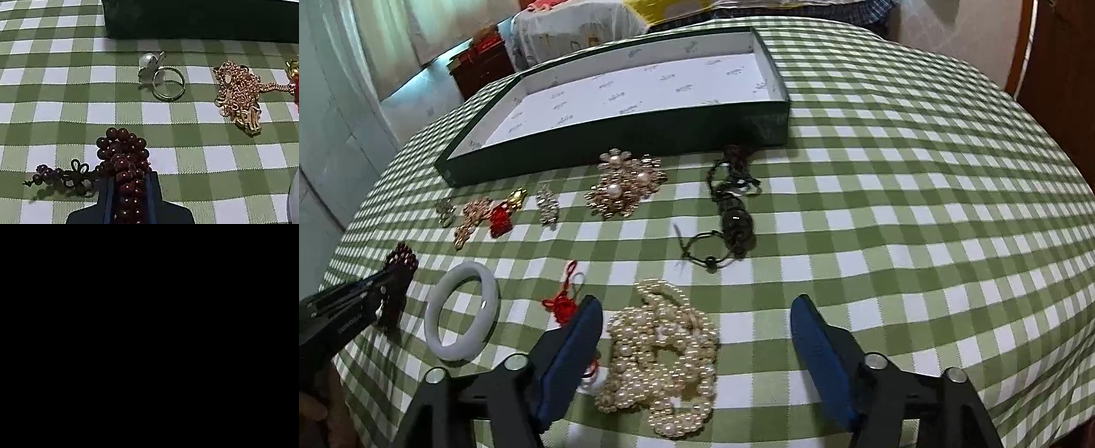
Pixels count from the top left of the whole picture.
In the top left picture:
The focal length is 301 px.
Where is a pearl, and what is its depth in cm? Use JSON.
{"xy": [163, 79], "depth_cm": 17.5}
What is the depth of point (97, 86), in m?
0.172
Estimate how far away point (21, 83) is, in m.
0.173
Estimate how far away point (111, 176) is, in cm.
11.5
